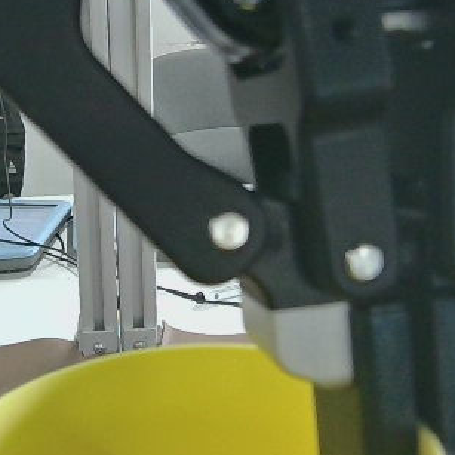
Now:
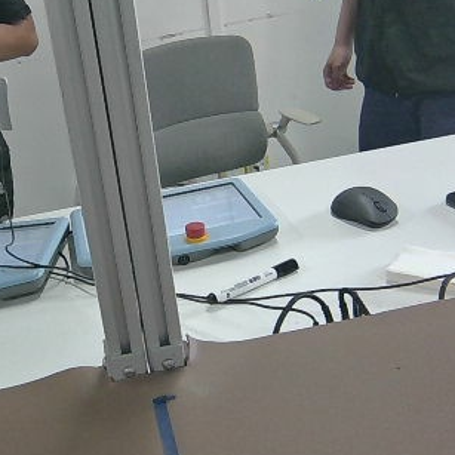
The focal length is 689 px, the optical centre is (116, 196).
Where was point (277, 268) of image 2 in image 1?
hidden
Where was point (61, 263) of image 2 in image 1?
[57, 244]
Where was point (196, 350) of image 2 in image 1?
[169, 337]
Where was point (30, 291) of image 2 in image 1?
[22, 267]
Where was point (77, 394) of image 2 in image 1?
[46, 363]
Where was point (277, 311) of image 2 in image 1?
hidden
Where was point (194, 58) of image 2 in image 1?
[222, 67]
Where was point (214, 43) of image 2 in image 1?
hidden
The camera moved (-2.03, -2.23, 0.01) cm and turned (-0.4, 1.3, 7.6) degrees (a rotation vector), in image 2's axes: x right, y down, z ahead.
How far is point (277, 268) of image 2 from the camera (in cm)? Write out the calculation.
Same point in image 1: hidden, so can't triangulate
Depth by eye ≈ 91.8 cm
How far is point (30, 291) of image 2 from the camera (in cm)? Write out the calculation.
Same point in image 1: (22, 267)
Lens distortion: small
Corrected for the turn = (22, 267) rotated by (0.4, -1.3, -7.6) degrees = (16, 275)
Parallax in y = 275 - 291 = -16 px
Pixels from centre = 275 - 196 = 79 px
Depth = (focal length · move down - pixels from centre · move ahead) / parallax = (689 · (-2.23) - 79 · 0.01) / (-16) = (-1536.47 - 0.79) / (-16) = -1537.26 / (-16) = 96.1 cm
